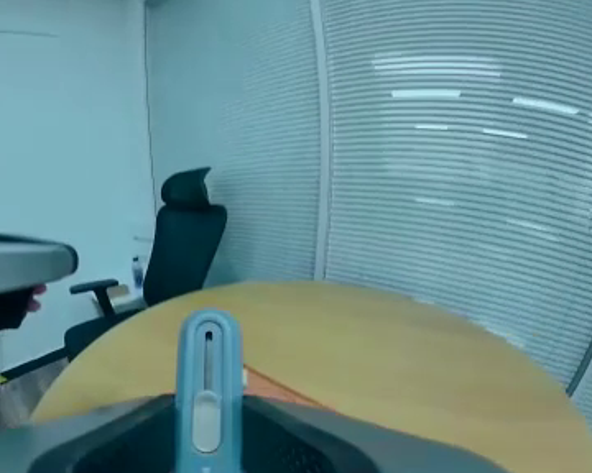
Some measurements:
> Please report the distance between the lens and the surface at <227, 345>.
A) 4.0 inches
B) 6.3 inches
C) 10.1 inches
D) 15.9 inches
A) 4.0 inches
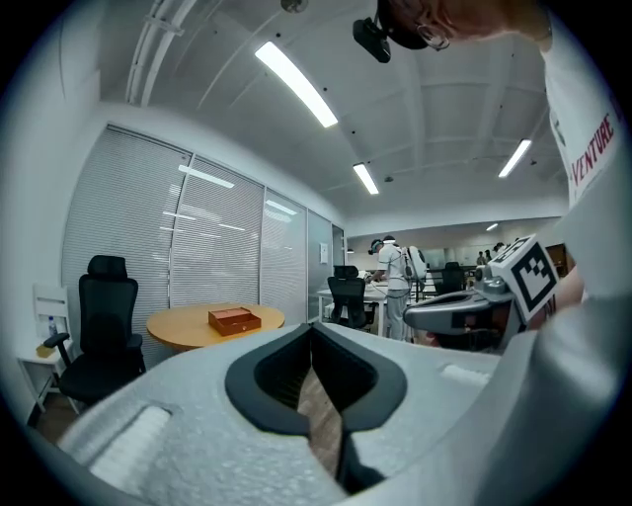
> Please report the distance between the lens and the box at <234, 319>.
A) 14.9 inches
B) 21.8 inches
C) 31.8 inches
C) 31.8 inches
